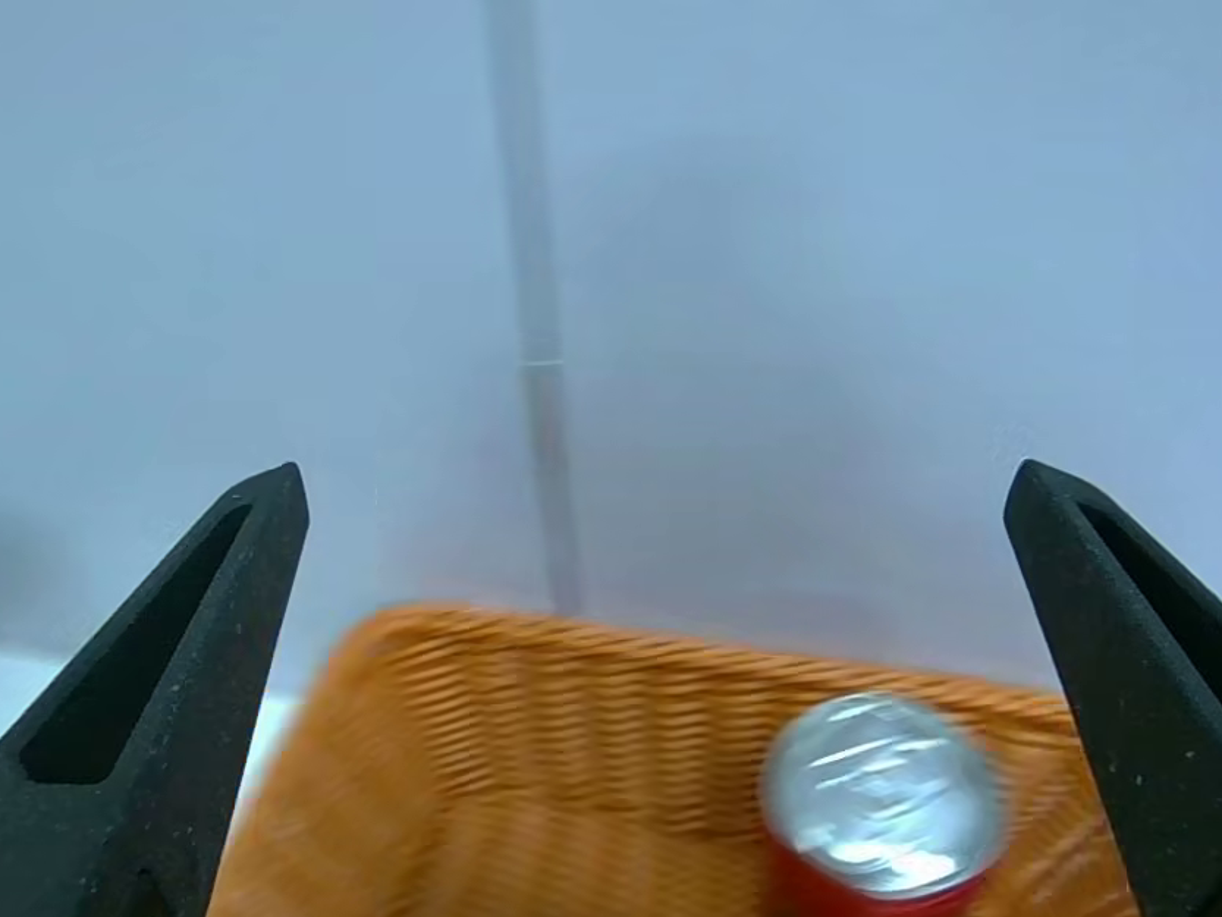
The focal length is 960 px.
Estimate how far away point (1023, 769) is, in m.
0.325
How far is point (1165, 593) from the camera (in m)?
0.101
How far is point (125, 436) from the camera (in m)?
0.381
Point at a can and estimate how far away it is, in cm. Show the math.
Location: (879, 790)
Edges: (769, 867), (990, 867)
Apparent size = 990 - 769 = 221 px
Actual size ≈ 5.5 cm
Depth = focal length × actual size / apparent size = 960 × 5.5 / 221 = 23.9 cm
